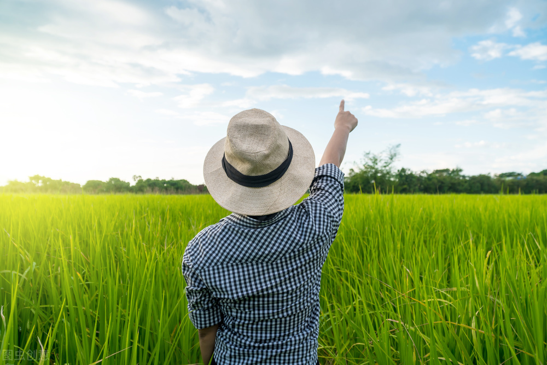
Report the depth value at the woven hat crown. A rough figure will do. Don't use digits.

ninety-eight centimetres

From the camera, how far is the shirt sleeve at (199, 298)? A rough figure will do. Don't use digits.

one hundred one centimetres

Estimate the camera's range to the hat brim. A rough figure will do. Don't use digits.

ninety-nine centimetres

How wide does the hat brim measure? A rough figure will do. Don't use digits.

thirty centimetres

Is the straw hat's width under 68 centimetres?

yes

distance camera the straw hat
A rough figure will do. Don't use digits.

ninety-seven centimetres

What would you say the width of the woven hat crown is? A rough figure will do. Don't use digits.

seventeen centimetres

